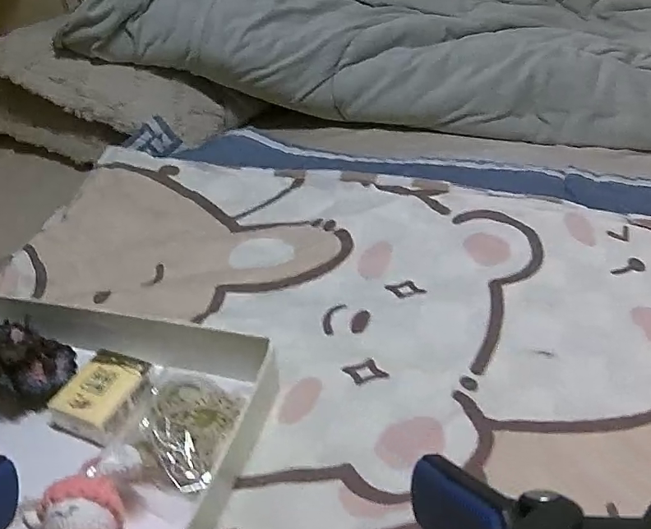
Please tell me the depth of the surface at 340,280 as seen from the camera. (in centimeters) 55.7 cm
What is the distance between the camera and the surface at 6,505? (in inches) 4.1 in
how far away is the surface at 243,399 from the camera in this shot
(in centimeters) 43.6 cm
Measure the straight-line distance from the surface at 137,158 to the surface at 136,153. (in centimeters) 1.2 cm
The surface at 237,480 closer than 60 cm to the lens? Yes
